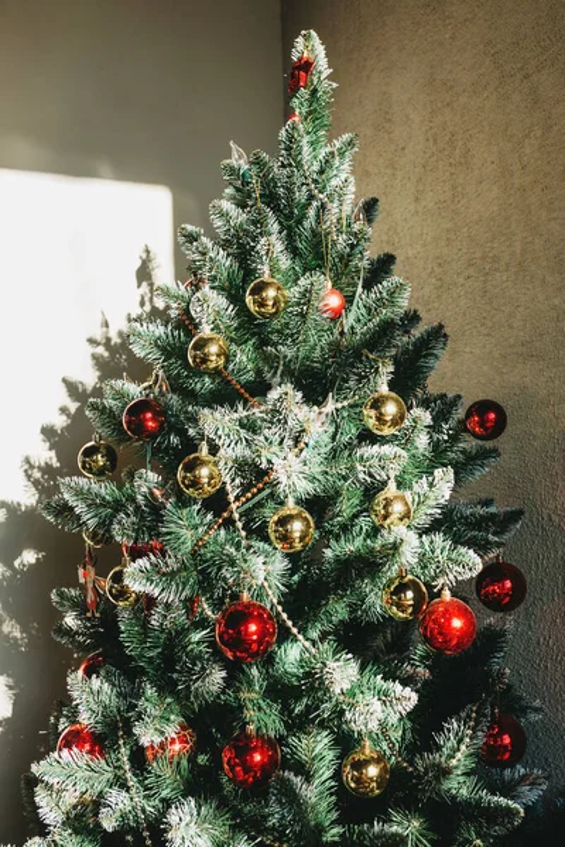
* **the gold ornament ball @ (365, 771) real width (meters):** 0.05
* **the red ornament ball @ (246, 631) width, estimated (meters):** 0.07
